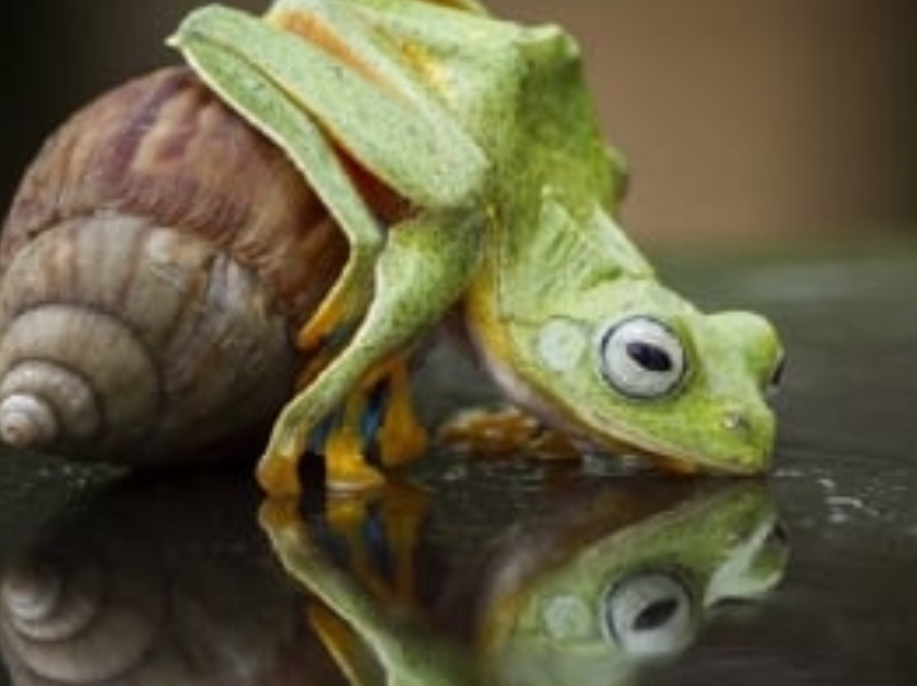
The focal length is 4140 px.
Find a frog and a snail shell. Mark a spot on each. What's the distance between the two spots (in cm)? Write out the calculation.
Frog: pixel (470, 229), depth: about 36.1 cm
Snail shell: pixel (155, 281), depth: about 35.4 cm
Difference in the image plane: about 2.7 cm
Depth difference = 36.1 - 35.4 = 0.7 cm
Total distance = sqrt(difference in the image plane^2 + depth difference^2) = sqrt(2.7^2 + 0.7^2) = 2.8 cm
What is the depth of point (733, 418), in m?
0.361
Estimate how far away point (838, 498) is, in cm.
35.8
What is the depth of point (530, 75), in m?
0.372
